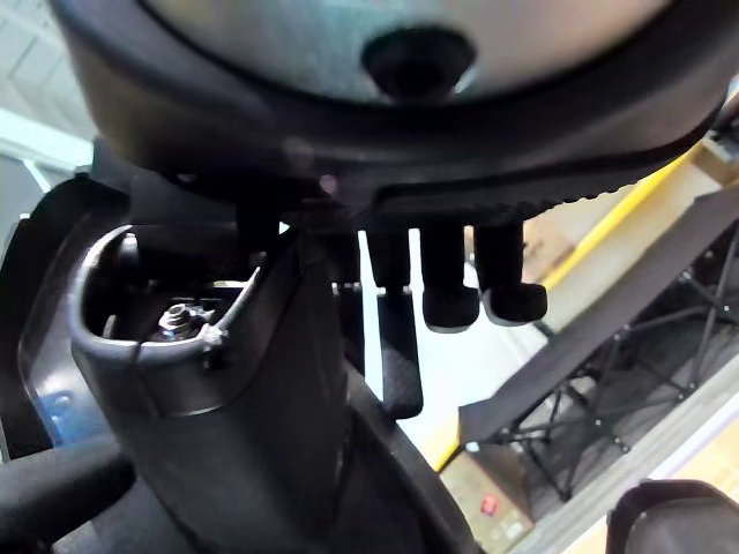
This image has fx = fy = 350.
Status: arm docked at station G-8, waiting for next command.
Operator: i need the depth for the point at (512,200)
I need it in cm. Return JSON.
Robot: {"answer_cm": 6}
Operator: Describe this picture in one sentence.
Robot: A close, tilted view shows black mechanical parts, including an open housing with a metal bolt inside and a row of dark finger-like pieces, with a bright, cluttered room behind them.
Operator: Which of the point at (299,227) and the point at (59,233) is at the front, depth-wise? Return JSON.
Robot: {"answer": "point at (299,227)"}
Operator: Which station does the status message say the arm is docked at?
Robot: Station G-8
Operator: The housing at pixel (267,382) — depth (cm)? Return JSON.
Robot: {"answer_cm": 6}
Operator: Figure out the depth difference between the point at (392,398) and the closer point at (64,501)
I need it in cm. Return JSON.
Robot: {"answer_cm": 4}
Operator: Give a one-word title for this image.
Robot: Machinery
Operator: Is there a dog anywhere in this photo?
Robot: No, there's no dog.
